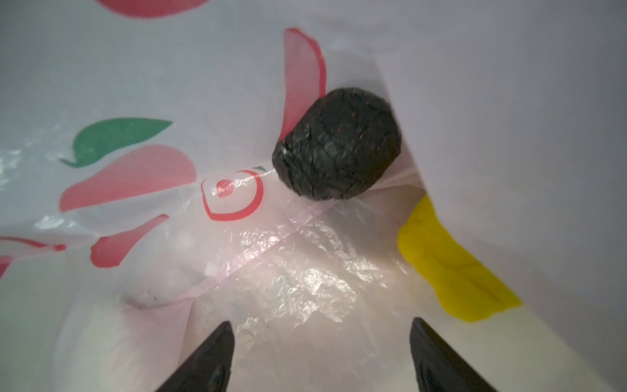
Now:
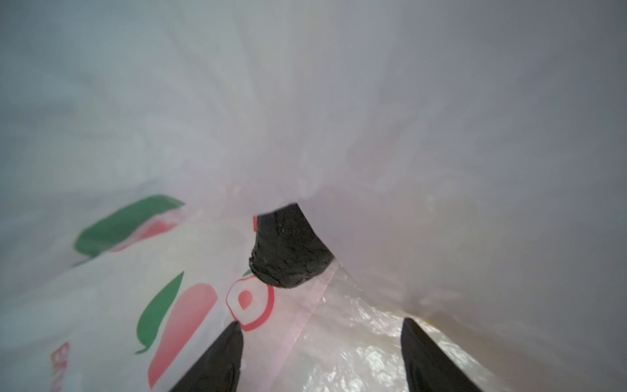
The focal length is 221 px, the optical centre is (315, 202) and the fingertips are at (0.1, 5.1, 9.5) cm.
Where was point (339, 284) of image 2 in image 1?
[335, 216]
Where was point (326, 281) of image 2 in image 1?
[323, 208]
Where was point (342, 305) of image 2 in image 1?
[330, 235]
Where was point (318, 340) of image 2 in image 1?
[292, 256]
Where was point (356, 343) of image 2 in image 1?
[328, 272]
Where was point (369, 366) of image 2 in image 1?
[332, 295]
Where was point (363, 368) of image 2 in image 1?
[325, 295]
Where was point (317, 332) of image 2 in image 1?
[295, 248]
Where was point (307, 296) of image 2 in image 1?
[297, 214]
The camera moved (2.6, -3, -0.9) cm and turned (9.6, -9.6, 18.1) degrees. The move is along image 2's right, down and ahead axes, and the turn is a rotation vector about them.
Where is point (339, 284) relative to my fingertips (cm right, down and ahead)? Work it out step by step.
In image 1: (335, 216)
Lens distortion: small, but non-square pixels can throw off triangulation
Depth ~ 17.1 cm
Right of the camera ~ 1.8 cm
Down from the camera ~ 6.0 cm
From the fingertips = (right, down, depth) - fingertips = (1.8, 6.0, 17.1) - (0.1, 5.1, 9.5) = (1.7, 0.9, 7.6) cm
Would the fingertips close on that exact spot? no
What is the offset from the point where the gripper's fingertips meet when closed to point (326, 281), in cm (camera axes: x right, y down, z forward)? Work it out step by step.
In image 1: (323, 208)
Lens distortion: small, but non-square pixels can throw off triangulation
Depth ~ 17.5 cm
Right of the camera ~ 0.9 cm
Down from the camera ~ 5.9 cm
From the fingertips = (right, down, depth) - fingertips = (0.9, 5.9, 17.5) - (0.1, 5.1, 9.5) = (0.8, 0.8, 8.0) cm
Would the fingertips close on that exact spot? no
